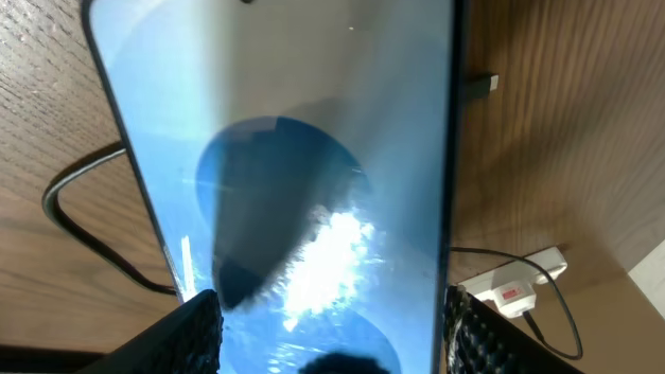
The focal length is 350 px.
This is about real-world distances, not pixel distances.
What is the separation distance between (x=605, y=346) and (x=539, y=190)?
2.147 ft

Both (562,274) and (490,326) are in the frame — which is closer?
(490,326)

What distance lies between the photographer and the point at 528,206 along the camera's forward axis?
325 mm

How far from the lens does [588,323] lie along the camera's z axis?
0.737m

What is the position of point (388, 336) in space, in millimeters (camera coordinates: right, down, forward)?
(14, 38, 87)

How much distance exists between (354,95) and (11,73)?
5.50 inches

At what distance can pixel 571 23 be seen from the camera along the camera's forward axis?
163mm

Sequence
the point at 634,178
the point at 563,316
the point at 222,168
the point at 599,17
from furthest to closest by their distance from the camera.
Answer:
the point at 563,316, the point at 634,178, the point at 599,17, the point at 222,168

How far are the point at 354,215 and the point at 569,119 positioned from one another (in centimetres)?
22.4

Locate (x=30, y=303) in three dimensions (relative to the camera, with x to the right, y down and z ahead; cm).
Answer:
(-23.1, 8.9, 26.5)

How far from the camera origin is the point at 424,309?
0.081 meters

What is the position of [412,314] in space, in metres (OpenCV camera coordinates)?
(0.019, 0.031, 0.082)

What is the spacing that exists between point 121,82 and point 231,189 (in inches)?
1.21

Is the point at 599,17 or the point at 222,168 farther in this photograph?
the point at 599,17

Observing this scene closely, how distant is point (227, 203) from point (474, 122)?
0.177 meters

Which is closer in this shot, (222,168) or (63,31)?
(222,168)

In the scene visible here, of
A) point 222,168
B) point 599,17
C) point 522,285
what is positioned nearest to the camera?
point 222,168

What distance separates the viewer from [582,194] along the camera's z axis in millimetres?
334

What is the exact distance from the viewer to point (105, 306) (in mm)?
297

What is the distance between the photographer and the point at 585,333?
0.731 m

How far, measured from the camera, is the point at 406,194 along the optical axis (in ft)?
0.225

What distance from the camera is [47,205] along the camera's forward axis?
0.593 feet
